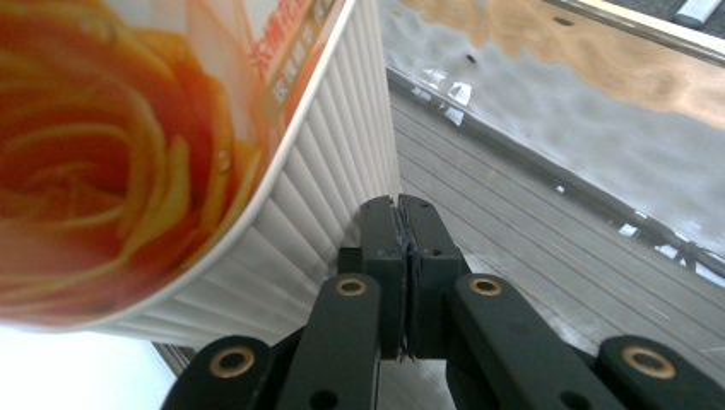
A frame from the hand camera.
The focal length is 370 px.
The spot at pixel column 623, row 99 or the shiny tray at column 546, row 222, which one's closer? Reply in plain English. From the camera's viewpoint, the closer of the shiny tray at column 546, row 222 and the spot at pixel column 623, row 99 is the spot at pixel column 623, row 99.
Distance of the spot at pixel column 447, row 274 from the lens? Use inches. Reply in plain English. From the lens, the spot at pixel column 447, row 274 is about 3.1 inches away.
is the camera less than 5.3 inches away from the spot at pixel column 474, row 180 No.
Say how far the spot at pixel column 481, row 240 is from the spot at pixel column 447, row 52. Use inches. Reply in plain English. Measured in 3D, the distance from the spot at pixel column 481, row 240 to the spot at pixel column 447, row 52 is 3.5 inches.
